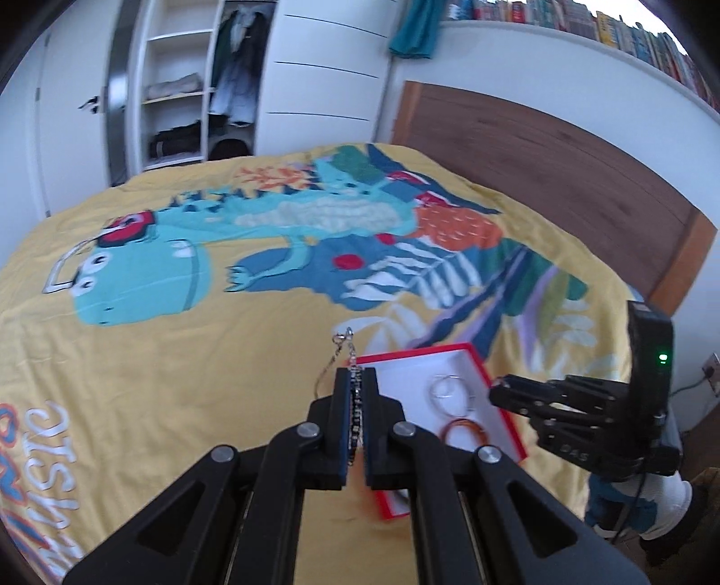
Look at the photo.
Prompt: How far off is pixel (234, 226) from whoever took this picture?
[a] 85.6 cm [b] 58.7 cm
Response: b

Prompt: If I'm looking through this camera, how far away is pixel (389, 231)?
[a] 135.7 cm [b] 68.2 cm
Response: b

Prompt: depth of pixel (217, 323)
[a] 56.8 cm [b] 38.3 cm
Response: b

